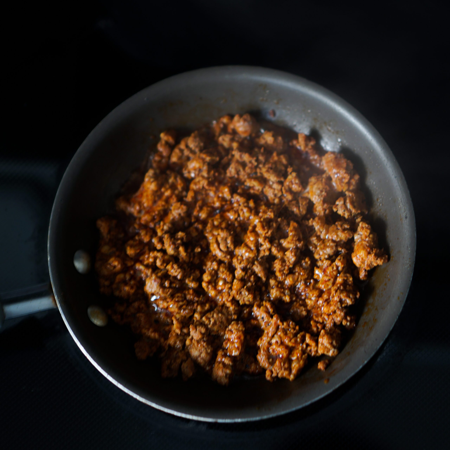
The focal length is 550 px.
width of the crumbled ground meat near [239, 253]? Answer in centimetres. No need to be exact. 20
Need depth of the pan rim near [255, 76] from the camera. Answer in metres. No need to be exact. 0.39
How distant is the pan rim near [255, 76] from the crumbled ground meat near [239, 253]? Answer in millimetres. 128
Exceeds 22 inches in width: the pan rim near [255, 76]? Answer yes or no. No.
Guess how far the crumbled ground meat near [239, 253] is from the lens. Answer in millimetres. 384
